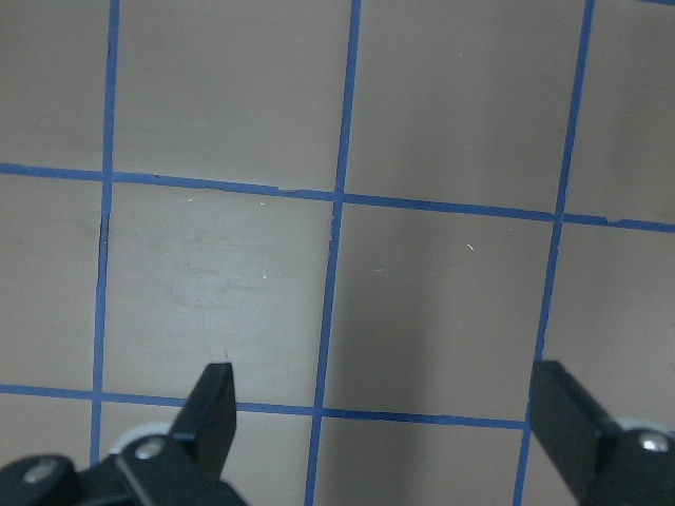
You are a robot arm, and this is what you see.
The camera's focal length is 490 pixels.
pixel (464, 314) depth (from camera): 54 cm
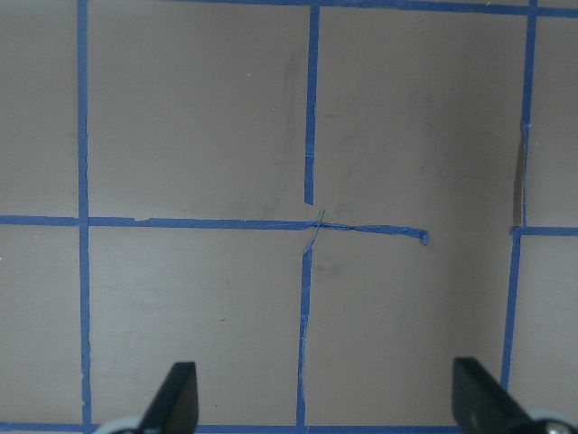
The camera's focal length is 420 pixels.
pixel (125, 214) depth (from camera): 45 cm
